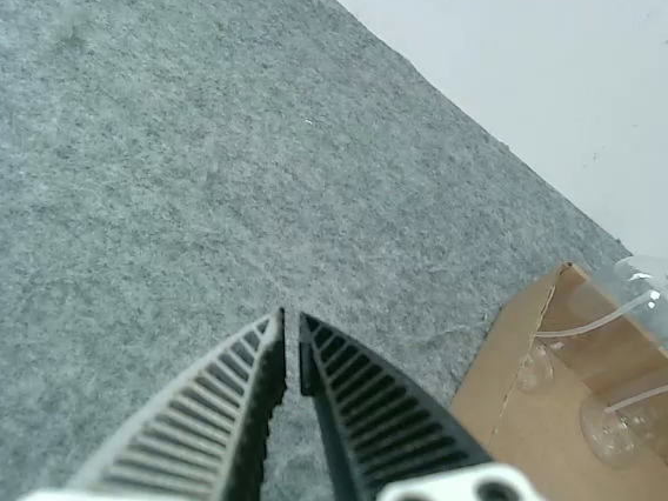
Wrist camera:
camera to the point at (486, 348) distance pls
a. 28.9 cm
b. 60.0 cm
a

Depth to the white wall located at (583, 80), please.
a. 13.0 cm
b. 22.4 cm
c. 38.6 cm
c

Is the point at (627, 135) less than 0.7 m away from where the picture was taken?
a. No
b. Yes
b

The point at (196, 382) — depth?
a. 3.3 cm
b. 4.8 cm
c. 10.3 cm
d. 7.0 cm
c

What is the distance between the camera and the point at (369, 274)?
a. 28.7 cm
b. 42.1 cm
a

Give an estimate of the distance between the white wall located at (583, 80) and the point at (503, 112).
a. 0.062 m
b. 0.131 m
a

